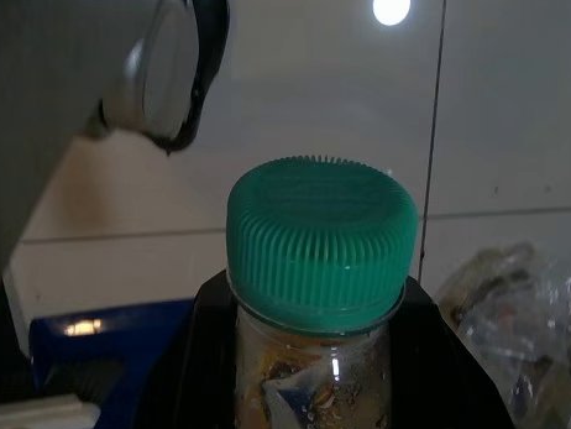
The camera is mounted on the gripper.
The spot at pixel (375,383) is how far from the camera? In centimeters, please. Roughly 7.8 cm from the viewpoint.
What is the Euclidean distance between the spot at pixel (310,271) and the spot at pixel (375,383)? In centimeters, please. My estimate is 2.4 cm.
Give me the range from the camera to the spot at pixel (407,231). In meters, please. 0.073 m, roughly.
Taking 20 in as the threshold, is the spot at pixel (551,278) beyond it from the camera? Yep
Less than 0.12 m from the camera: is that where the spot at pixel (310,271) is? Yep
